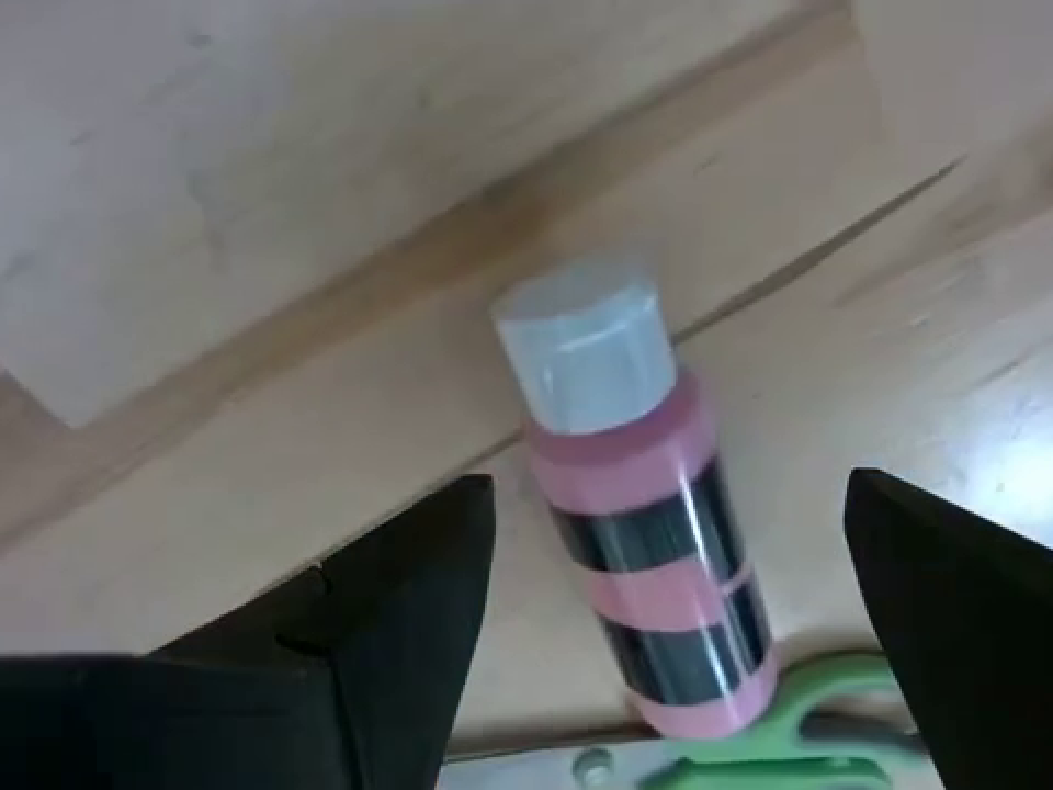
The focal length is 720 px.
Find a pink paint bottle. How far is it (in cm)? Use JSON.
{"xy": [619, 429], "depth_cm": 11.8}
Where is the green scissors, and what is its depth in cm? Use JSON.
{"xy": [806, 749], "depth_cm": 19.5}
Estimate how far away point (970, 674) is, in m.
0.076
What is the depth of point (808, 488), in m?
0.173
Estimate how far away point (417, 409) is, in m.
0.137
